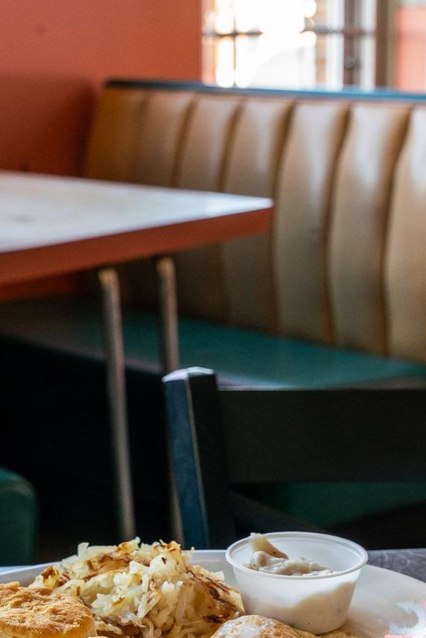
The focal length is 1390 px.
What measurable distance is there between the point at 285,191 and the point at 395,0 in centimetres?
266

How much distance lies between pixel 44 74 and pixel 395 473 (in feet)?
8.66

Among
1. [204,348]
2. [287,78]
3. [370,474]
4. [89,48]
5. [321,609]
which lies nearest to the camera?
[321,609]

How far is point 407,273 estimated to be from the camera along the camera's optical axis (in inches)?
126

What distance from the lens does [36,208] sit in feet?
8.70

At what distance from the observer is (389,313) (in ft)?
10.7

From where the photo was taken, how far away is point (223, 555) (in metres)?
1.12

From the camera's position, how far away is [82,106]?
402cm

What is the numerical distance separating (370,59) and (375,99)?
2.59m

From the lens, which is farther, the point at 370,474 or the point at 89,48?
the point at 89,48

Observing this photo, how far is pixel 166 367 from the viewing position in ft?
9.22

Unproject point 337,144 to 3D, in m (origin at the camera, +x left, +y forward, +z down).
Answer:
(-0.30, 3.37, -0.42)

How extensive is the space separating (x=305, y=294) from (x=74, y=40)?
1.09 metres

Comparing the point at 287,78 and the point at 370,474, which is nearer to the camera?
the point at 370,474

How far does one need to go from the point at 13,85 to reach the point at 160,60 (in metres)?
0.59

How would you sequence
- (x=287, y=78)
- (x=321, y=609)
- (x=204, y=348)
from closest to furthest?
(x=321, y=609) < (x=204, y=348) < (x=287, y=78)

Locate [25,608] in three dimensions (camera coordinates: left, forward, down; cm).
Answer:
(12, 90, 19)

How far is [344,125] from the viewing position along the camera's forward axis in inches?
132

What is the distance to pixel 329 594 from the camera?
3.12 ft

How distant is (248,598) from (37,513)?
2562mm

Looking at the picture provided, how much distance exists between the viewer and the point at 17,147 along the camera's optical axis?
389cm

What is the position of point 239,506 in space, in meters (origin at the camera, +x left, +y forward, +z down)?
(-0.03, 1.48, 0.20)

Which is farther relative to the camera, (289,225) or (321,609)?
(289,225)
